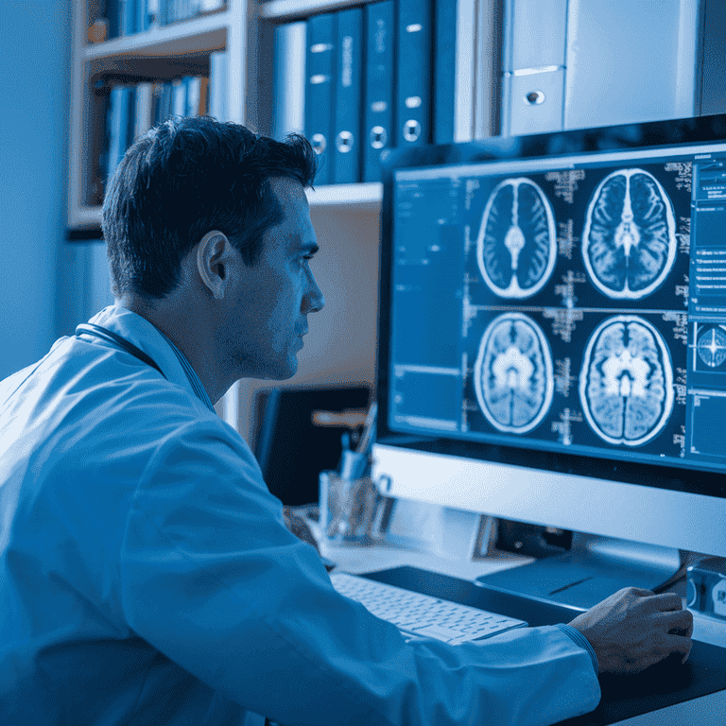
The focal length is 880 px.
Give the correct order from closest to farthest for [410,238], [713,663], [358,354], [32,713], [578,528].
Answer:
[32,713] → [713,663] → [578,528] → [410,238] → [358,354]

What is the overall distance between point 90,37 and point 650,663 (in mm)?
1781

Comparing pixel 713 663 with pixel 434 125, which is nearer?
pixel 713 663

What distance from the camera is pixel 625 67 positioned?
1196 mm

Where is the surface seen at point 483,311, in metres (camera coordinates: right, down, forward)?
(0.17, -0.07, 1.24)

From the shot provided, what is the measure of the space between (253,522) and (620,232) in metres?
0.66

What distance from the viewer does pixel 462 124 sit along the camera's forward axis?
1354mm

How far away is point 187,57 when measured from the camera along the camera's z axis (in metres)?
1.93

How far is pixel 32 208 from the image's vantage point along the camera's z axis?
201 cm

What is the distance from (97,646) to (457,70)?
102cm

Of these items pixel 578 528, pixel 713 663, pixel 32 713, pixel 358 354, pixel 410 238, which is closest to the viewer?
pixel 32 713

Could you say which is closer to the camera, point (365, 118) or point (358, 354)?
point (365, 118)

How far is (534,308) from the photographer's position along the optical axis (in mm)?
1180

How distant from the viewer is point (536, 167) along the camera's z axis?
1175 mm

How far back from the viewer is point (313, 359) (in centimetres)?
175

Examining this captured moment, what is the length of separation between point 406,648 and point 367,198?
91 centimetres

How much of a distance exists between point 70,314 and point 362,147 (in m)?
0.89

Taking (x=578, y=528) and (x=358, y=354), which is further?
(x=358, y=354)

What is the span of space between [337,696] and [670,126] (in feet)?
2.51

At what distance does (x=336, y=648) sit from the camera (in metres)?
0.66

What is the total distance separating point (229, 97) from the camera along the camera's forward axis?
5.51ft

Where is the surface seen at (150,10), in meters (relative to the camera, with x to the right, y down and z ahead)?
(-0.45, -0.74, 1.85)

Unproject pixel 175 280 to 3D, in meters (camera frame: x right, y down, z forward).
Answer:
(-0.18, -0.08, 0.86)
